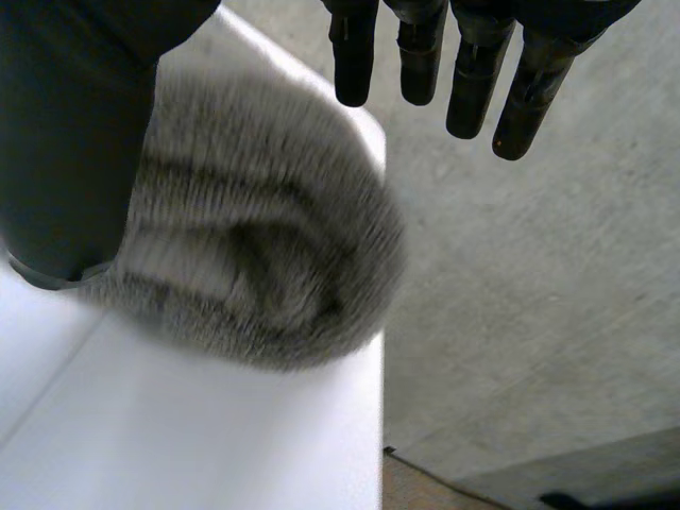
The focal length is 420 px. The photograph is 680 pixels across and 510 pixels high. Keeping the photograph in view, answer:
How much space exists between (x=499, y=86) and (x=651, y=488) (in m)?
1.10

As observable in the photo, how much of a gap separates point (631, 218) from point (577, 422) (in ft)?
1.72

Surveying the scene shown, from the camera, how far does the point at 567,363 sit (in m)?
0.79

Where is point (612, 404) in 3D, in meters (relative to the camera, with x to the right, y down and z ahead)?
(0.563, 0.311, 0.844)

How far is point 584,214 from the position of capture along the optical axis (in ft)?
1.96

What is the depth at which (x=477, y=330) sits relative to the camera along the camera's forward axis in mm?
760

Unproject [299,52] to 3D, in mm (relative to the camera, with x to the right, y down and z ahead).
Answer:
(-45, -243, 508)

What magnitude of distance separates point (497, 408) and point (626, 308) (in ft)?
1.13

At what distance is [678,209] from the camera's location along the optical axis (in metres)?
0.58

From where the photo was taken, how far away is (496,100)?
518 mm

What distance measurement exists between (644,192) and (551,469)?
77.5 cm

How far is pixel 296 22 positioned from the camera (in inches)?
19.28

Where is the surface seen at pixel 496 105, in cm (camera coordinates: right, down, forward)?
(20.1, -18.3, 52.2)

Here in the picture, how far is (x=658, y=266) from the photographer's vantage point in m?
0.64

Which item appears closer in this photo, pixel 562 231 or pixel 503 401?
pixel 562 231

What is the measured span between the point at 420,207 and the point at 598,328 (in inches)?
15.89

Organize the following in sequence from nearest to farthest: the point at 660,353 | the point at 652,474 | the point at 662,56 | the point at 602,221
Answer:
the point at 662,56, the point at 602,221, the point at 660,353, the point at 652,474

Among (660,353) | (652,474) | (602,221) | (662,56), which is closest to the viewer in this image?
(662,56)

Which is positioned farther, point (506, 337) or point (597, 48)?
point (506, 337)

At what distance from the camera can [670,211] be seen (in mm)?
582

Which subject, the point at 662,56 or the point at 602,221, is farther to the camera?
the point at 602,221

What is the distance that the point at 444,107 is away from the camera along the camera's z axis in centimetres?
53.0

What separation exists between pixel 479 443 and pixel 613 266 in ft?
1.84
